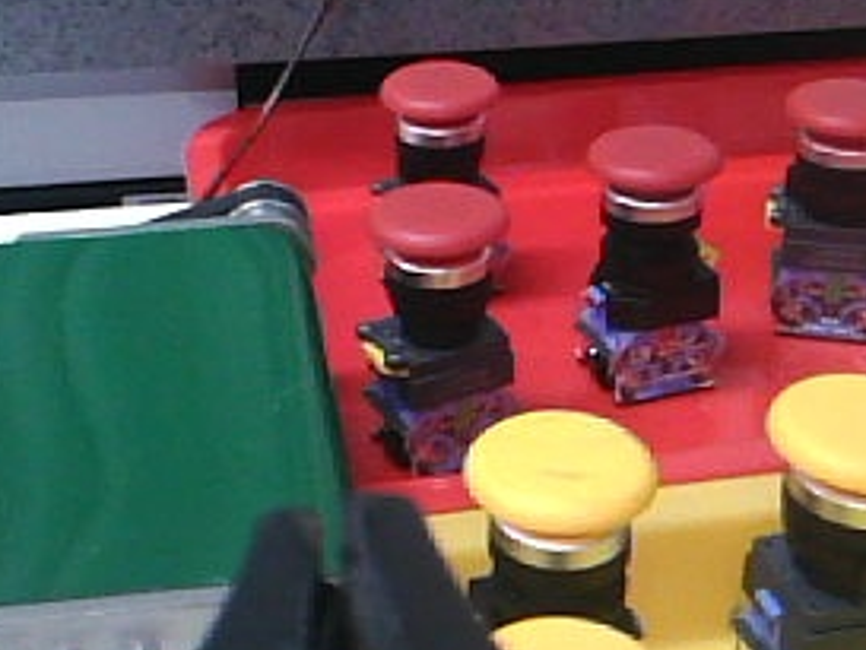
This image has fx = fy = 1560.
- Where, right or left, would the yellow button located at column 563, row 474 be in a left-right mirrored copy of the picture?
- Left.
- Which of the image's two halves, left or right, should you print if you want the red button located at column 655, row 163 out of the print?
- Left.
